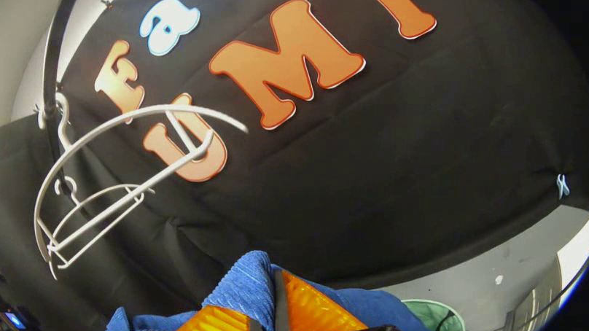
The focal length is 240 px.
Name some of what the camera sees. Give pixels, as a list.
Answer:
- green hamper [435,318]

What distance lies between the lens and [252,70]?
24.40 inches

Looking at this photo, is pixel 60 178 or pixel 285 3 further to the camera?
pixel 285 3

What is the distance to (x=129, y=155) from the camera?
2.473 ft

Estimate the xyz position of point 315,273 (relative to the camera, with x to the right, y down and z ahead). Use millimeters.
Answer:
(115, 567, 991)

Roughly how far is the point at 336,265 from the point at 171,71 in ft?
3.639

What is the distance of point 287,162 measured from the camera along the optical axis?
740 millimetres

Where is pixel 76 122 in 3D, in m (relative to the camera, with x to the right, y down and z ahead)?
(-0.970, -0.240, 0.696)

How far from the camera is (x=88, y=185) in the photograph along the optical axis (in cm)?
70.7

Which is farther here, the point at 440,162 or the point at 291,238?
the point at 291,238

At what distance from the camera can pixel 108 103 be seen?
68.9 cm

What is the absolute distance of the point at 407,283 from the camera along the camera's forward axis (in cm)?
96.2

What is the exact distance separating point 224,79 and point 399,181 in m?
0.665

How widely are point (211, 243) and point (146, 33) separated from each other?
0.995 meters

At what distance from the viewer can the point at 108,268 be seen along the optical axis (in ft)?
2.276

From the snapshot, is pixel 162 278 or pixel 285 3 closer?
pixel 285 3

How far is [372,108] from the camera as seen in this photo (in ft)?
2.118

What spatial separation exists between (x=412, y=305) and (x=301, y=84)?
0.768m
